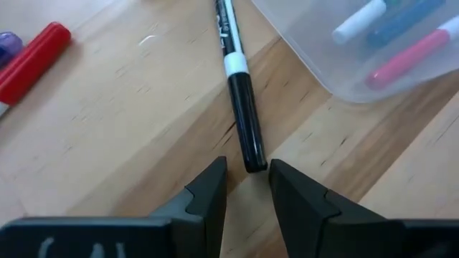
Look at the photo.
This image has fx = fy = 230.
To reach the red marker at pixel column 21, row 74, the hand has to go left.
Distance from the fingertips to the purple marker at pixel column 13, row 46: 127 millimetres.
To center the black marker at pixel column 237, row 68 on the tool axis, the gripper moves 8 millimetres to the left and 46 millimetres up.
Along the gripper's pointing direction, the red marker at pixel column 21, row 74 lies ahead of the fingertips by 12 millimetres.
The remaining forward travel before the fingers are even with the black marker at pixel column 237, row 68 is 13 millimetres.
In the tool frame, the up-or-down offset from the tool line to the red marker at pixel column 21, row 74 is 44 millimetres up.
